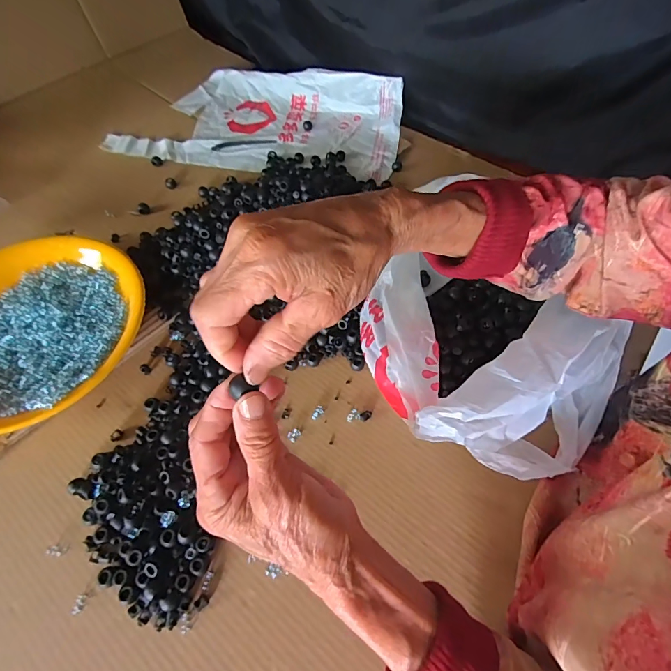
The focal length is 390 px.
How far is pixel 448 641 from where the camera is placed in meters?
0.222

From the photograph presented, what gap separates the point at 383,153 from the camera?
2.046 feet

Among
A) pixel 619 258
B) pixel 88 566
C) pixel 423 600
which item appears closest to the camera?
pixel 423 600

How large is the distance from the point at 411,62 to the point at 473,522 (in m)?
0.634

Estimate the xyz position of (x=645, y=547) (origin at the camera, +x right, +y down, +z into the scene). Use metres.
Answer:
(0.179, 0.122, 0.227)

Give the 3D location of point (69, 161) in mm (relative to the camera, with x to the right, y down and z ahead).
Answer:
(-415, -271, 611)

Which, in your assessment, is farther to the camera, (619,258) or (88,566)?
(88,566)

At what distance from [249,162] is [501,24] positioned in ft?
1.262

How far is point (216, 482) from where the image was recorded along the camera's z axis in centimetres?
20.3

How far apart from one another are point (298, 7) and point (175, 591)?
2.698 feet

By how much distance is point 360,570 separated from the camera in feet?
0.713

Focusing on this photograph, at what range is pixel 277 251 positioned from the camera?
165 millimetres

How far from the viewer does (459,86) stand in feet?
1.925

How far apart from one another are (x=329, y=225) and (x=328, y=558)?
0.550 ft

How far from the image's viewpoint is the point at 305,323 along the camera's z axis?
0.615 feet

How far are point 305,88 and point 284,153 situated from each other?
147 mm

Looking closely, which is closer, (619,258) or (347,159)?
(619,258)

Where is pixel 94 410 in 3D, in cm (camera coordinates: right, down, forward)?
(-25.4, 7.9, 41.3)

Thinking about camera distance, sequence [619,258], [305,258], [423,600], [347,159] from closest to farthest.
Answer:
[305,258]
[423,600]
[619,258]
[347,159]

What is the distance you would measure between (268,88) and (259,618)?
2.512ft

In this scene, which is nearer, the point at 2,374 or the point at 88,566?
the point at 88,566

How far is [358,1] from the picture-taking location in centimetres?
58.2

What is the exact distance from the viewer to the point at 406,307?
376mm
